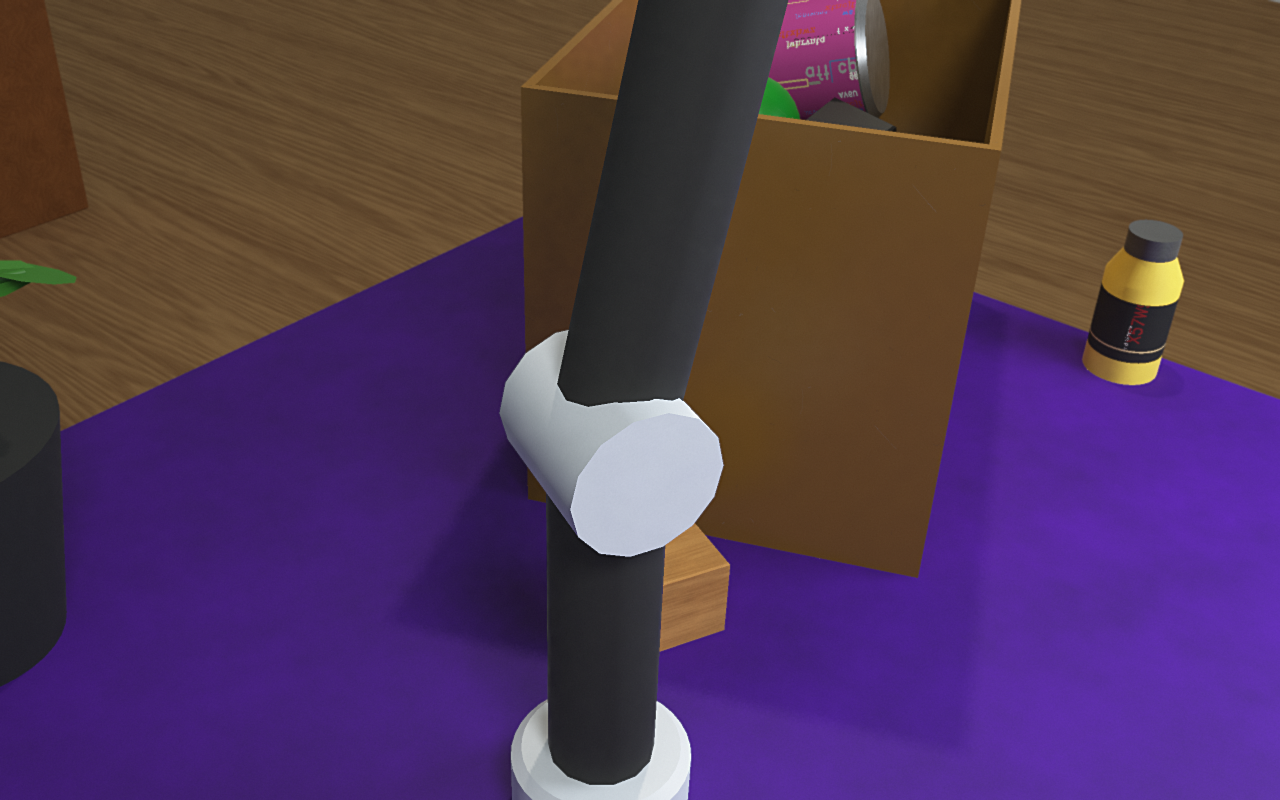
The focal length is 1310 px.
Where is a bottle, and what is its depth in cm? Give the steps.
Location: (1136, 305)
Endpoints: (1115, 382), (1158, 221)
Size in the image = √((1158 − 1115)² + (382 − 221)²) = 167 px
Physical size ≈ 9.8 cm
Depth = focal length × physical size ÷ size in the image = 1310 × 9.8 ÷ 167 = 76.9 cm
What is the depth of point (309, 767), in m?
0.526
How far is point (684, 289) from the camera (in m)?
0.377
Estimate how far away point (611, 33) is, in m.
0.658
